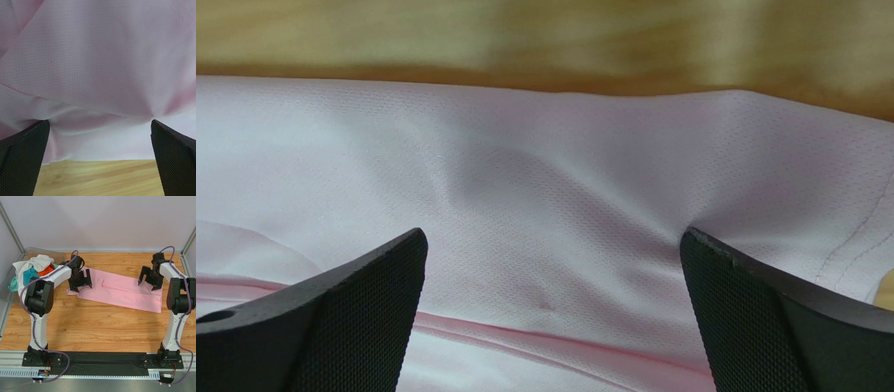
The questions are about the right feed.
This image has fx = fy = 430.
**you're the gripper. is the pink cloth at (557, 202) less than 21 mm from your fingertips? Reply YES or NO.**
YES

